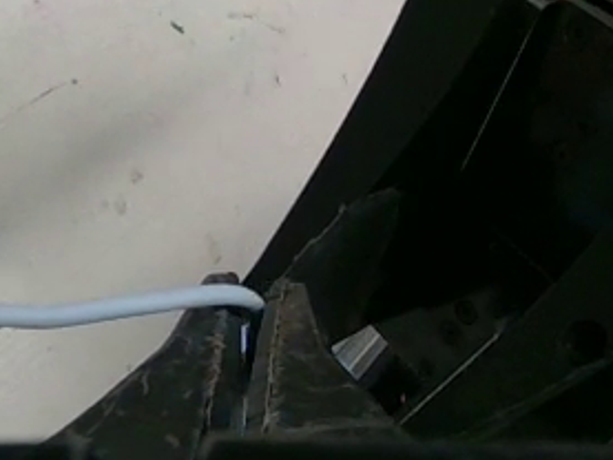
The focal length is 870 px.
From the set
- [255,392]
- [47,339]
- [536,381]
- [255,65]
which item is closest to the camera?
[255,392]

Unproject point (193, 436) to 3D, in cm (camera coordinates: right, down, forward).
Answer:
(-1.1, 1.9, 8.1)

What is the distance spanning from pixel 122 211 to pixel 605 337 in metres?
0.254

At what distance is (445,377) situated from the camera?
0.210 m

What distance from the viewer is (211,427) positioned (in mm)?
84

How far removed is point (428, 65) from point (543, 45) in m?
0.023

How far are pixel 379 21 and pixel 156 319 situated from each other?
8.96 inches

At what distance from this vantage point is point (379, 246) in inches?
7.48

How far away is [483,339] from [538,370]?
4.6cm

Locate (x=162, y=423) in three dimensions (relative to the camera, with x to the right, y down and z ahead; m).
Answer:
(-0.014, 0.019, 0.085)

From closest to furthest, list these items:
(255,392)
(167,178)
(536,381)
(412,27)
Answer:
1. (255,392)
2. (536,381)
3. (412,27)
4. (167,178)

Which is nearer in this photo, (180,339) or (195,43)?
(180,339)

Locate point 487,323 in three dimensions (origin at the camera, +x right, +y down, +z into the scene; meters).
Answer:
(0.041, 0.021, 0.199)

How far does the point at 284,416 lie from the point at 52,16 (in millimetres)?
299

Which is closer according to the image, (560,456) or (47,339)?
(560,456)

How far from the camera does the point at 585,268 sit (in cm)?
15.3

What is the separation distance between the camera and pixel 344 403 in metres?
0.091

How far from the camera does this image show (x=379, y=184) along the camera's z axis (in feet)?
0.584

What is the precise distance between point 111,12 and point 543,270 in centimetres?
24.9

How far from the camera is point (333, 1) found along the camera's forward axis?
47.1 cm

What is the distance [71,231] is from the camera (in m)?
0.351

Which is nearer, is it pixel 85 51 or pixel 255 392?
pixel 255 392

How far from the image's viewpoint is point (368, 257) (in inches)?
7.42
